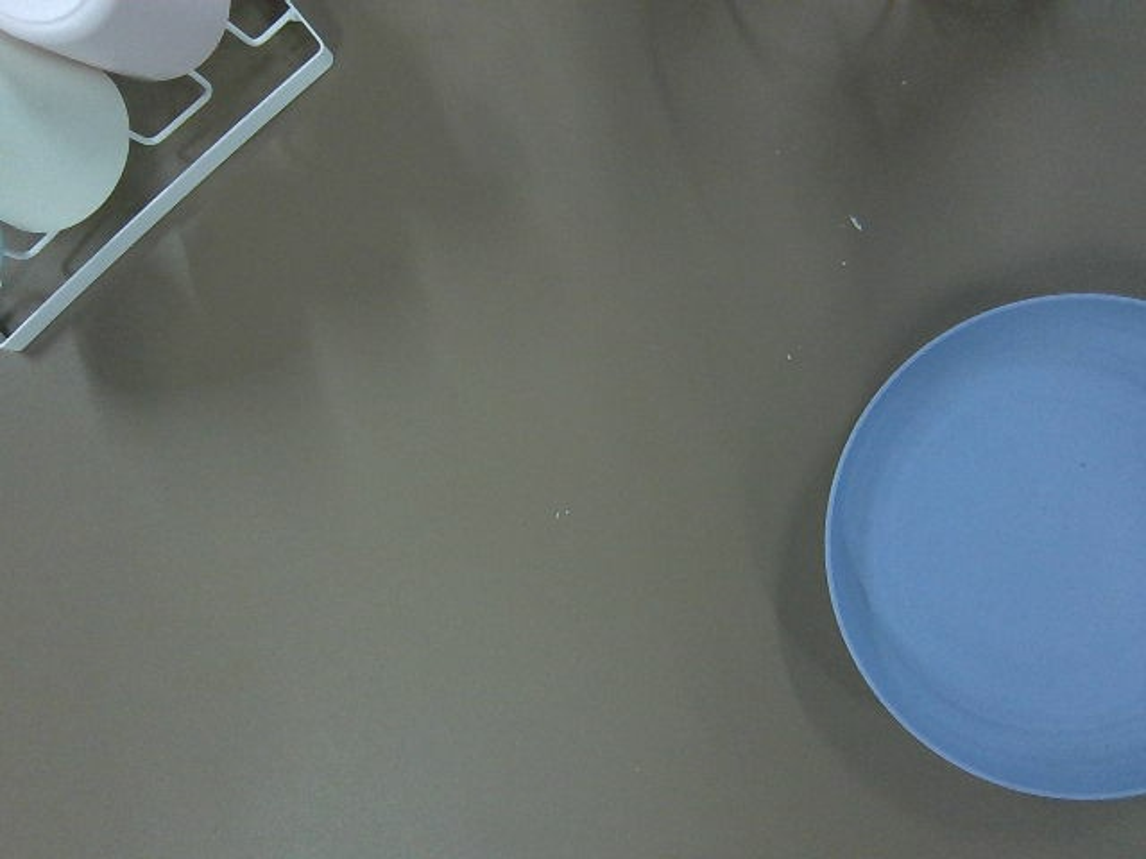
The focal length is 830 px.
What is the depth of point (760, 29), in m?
0.407
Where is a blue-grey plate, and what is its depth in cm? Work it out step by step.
Location: (1003, 544)
Edge pixels: (985, 312), (985, 779)
Size in pixels = 779 - 312 = 467 px
Real size ~ 21.3 cm
Distance = focal length * real size / size in pixels = 830 * 21.3 / 467 = 37.9 cm
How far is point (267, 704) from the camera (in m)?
0.422
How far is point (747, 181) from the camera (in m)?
0.407
